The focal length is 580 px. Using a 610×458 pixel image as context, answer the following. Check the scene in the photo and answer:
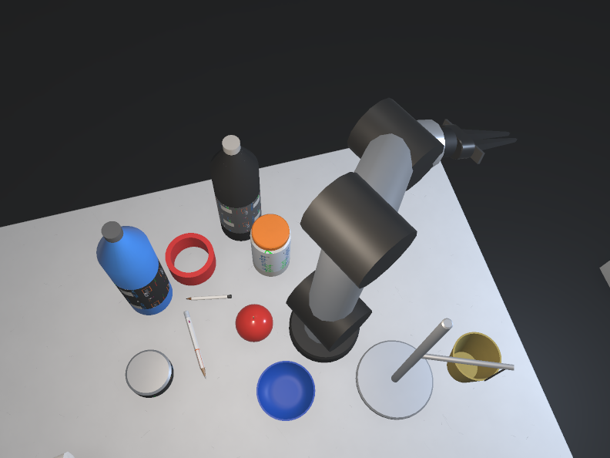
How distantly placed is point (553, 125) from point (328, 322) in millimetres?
1671

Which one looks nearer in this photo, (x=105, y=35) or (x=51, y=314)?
(x=51, y=314)

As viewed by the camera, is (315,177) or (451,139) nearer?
(451,139)

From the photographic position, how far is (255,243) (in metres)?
1.090

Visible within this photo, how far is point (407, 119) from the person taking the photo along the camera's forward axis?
909 millimetres

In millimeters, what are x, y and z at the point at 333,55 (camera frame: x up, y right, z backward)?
(703, 117, -2363)

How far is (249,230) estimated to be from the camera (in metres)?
1.207

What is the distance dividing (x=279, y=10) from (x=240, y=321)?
1.733 metres

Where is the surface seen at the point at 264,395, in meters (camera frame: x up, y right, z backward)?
(-0.314, -0.076, -1.101)

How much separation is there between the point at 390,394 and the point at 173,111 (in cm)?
149.6

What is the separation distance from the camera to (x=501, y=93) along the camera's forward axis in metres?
2.317

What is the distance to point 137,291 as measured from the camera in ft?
3.407

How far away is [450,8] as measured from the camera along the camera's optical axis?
2.500m

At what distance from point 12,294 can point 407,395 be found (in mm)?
806

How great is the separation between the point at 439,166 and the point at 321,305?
0.558 m

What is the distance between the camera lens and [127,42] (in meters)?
2.346

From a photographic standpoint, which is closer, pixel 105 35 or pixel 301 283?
pixel 301 283

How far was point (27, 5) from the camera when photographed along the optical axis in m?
2.406

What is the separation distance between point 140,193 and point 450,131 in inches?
53.74

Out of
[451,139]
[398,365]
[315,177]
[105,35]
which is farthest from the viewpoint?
[105,35]

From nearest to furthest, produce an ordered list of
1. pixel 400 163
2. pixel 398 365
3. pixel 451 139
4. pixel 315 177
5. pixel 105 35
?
pixel 400 163 < pixel 451 139 < pixel 398 365 < pixel 315 177 < pixel 105 35

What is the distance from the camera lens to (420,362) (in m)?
1.136

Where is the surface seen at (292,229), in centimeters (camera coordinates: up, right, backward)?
(-0.1, -2.7, -126.0)
